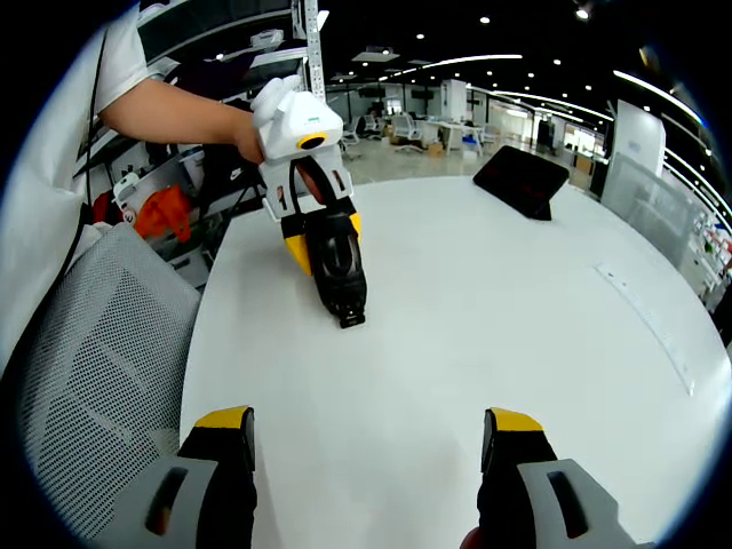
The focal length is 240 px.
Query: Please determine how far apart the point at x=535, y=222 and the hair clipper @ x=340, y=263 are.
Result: 15.4 in
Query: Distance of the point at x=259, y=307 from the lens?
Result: 10.0 in
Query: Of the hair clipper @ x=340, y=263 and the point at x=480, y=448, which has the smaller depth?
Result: the point at x=480, y=448
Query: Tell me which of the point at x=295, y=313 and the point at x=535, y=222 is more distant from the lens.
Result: the point at x=535, y=222
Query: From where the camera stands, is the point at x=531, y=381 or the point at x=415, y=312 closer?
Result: the point at x=531, y=381
